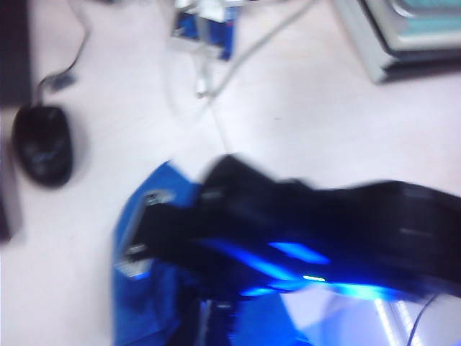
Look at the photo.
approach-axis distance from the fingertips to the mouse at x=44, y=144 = 27.9 centimetres
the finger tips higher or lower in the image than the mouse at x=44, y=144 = Lower
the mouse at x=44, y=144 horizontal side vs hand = Left
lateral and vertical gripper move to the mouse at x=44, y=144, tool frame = Left: 21.4 centimetres; down: 7.4 centimetres
